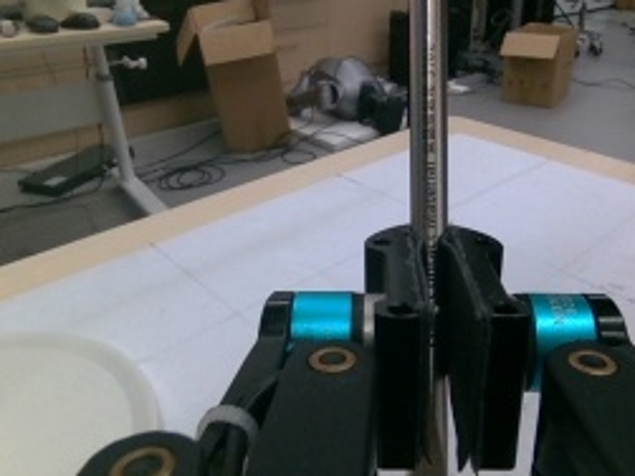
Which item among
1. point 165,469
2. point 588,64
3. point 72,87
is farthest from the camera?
point 588,64

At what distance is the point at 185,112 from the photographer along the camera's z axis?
9.187ft

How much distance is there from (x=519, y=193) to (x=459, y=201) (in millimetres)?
63

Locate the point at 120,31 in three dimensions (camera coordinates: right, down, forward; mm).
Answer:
(-500, -529, 1474)

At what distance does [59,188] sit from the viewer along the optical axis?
2155 mm

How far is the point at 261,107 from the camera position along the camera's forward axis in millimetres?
2357

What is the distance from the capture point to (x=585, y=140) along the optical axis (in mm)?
2442

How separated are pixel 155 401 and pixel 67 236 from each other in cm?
171.4

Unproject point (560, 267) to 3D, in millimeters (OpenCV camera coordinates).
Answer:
(184, 22, 399)

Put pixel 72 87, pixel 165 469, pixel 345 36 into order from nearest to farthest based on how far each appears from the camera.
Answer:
1. pixel 165 469
2. pixel 72 87
3. pixel 345 36

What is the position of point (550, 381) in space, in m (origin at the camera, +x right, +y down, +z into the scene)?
(0.030, 0.018, 0.068)

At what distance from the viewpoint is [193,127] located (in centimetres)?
277.3

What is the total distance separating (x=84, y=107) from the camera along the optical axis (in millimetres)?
1965

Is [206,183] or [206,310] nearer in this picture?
[206,310]

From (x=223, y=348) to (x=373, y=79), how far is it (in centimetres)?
240.3

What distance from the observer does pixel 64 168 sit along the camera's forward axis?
2269 millimetres

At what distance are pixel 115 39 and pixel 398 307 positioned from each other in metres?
1.599

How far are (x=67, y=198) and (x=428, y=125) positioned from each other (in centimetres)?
222.8

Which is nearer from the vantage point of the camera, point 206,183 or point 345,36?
point 206,183

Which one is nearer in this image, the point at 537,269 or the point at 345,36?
the point at 537,269

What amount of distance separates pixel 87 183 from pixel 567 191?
2.058 meters

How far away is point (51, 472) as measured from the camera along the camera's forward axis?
26.4 cm

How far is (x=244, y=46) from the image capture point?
7.101 feet
